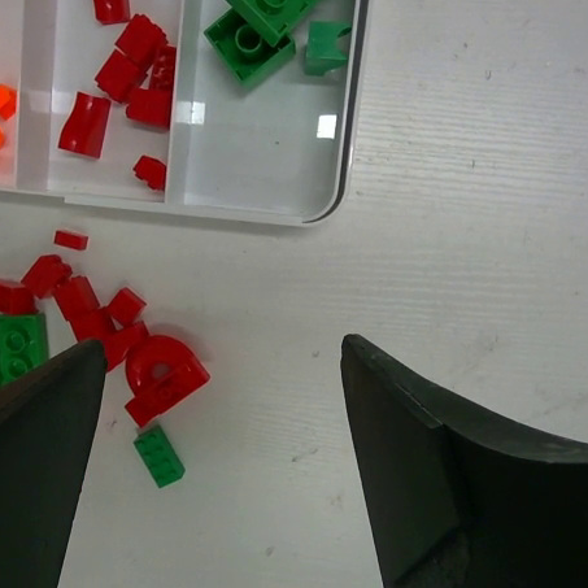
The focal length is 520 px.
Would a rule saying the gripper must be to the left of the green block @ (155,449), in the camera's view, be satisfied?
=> no
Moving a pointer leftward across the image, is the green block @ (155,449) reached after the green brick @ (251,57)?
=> yes
